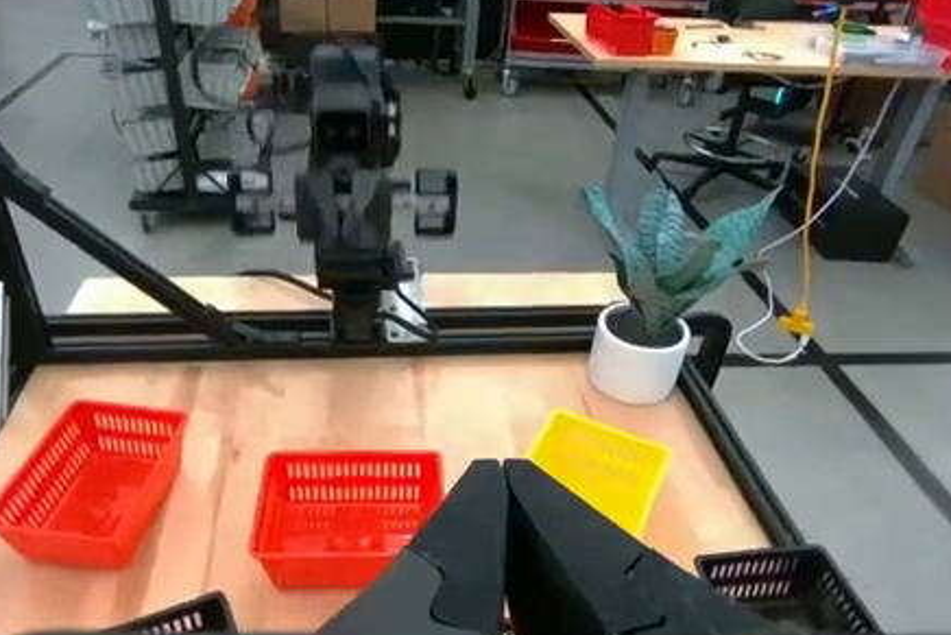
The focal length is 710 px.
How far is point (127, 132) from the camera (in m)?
2.608
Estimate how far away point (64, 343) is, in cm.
78.7
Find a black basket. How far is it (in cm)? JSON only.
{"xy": [784, 581], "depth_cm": 55.4}
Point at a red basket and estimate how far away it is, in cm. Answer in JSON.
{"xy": [70, 513], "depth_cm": 61.3}
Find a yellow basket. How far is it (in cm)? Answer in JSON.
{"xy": [605, 461], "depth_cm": 64.7}
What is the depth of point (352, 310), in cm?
78.0
